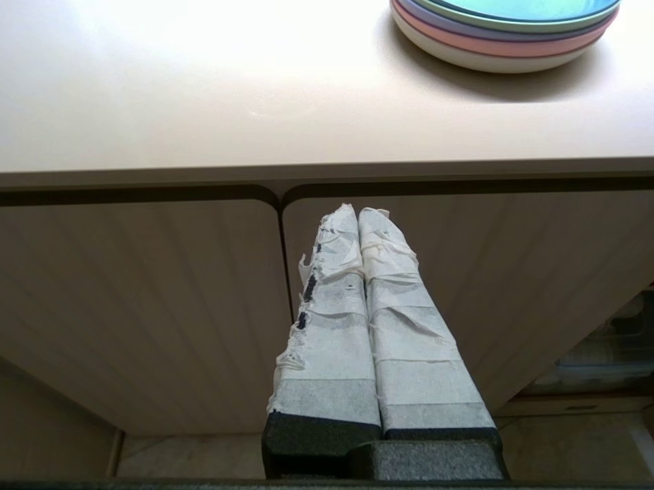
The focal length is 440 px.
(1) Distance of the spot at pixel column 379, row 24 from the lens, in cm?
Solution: 43.4 cm
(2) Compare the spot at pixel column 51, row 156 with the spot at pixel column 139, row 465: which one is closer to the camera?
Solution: The spot at pixel column 51, row 156
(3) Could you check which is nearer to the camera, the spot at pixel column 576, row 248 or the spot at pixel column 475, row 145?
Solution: The spot at pixel column 475, row 145
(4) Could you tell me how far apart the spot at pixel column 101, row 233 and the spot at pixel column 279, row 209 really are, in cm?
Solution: 15.8 cm
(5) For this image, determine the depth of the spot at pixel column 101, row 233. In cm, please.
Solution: 37.7 cm
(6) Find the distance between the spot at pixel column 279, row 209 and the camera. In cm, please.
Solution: 36.5 cm
